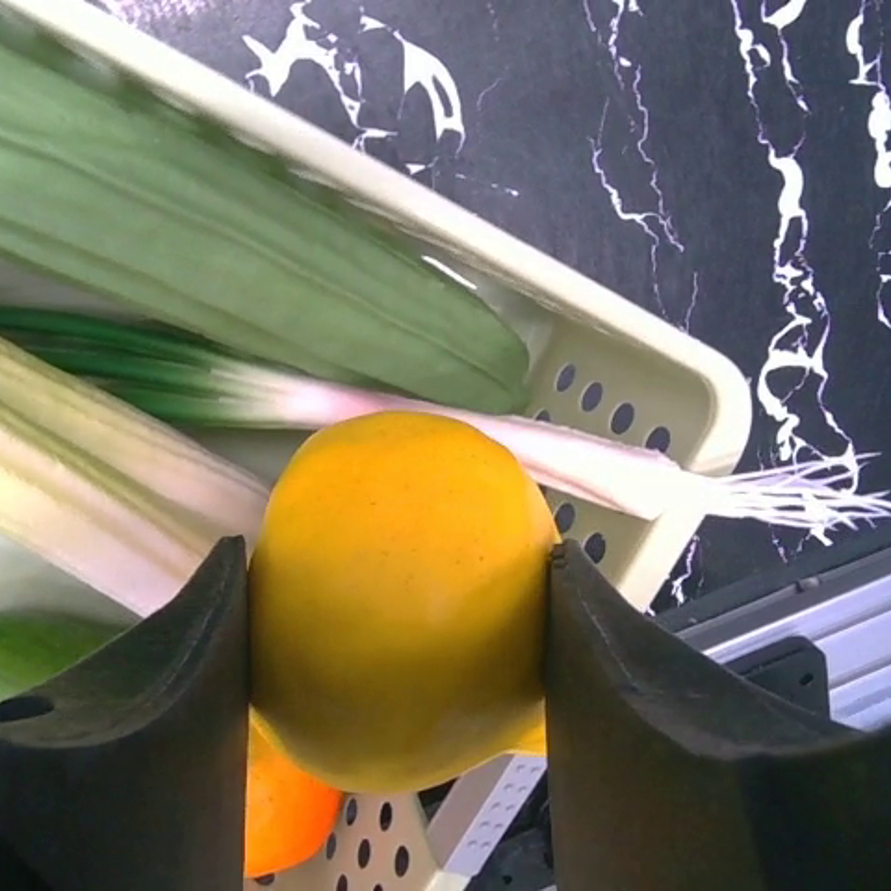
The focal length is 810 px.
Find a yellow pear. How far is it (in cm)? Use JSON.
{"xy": [401, 594], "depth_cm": 11.8}
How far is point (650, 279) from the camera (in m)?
0.246
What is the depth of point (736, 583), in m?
0.303
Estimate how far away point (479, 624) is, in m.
0.120
